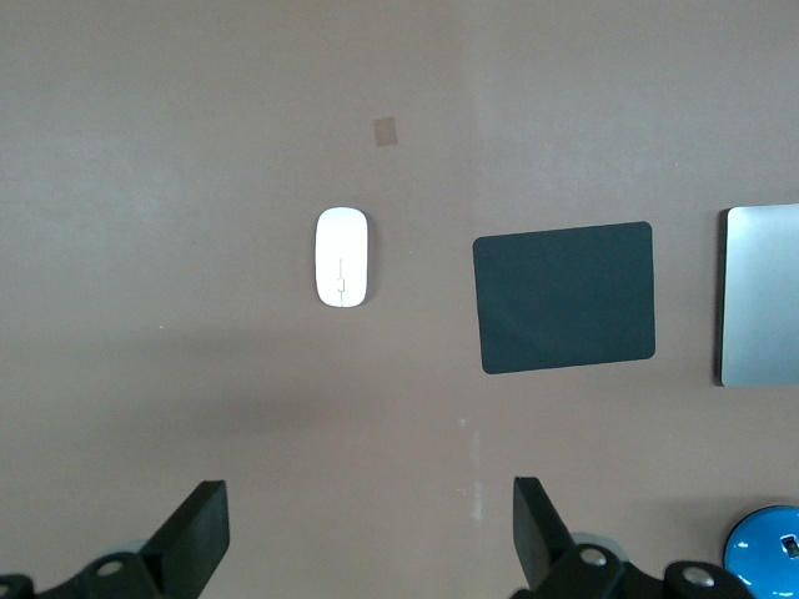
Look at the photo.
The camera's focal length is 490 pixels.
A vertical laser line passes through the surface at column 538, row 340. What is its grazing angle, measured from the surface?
90 degrees

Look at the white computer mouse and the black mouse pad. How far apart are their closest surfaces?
12.0cm

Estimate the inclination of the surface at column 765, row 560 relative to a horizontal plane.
2 degrees

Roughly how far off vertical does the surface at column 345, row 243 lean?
89 degrees

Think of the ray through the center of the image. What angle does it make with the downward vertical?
9 degrees

